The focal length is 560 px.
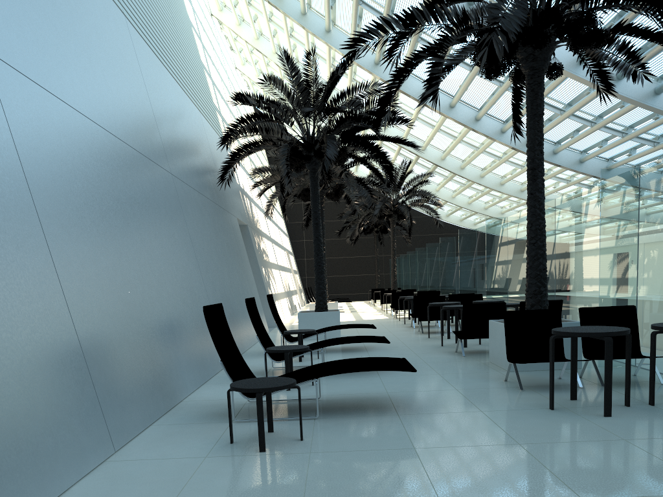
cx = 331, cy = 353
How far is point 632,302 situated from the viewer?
7.60 metres

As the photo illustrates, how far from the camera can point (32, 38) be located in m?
5.23

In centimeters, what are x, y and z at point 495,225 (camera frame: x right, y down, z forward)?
(379, -296, 1305)

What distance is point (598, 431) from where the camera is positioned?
468cm

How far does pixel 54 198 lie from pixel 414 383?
450 centimetres

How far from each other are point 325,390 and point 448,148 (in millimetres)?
19393

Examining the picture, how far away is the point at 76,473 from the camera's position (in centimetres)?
400

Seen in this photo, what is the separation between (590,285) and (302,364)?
188 inches

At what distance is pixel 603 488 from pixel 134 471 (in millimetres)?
3202

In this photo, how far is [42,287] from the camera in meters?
4.21

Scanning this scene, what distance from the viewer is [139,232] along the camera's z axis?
6.82 metres

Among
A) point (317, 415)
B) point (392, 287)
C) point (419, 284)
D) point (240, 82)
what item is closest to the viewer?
point (317, 415)

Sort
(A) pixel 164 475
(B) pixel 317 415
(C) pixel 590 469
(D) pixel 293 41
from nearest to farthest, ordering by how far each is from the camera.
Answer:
(C) pixel 590 469, (A) pixel 164 475, (B) pixel 317 415, (D) pixel 293 41

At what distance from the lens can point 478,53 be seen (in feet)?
24.6

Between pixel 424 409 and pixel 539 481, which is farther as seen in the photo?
pixel 424 409

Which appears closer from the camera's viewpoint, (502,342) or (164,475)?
(164,475)

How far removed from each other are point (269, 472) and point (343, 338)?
16.2ft

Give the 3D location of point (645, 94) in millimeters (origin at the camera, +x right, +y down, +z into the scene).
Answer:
(7269, -5985, 13053)

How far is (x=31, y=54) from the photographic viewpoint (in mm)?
5113

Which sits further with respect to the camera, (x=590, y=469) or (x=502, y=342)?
(x=502, y=342)

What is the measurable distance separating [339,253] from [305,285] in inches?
124

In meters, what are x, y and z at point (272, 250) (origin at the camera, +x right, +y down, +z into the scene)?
(-2.44, -4.28, 23.52)

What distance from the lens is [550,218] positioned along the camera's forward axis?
10.2m
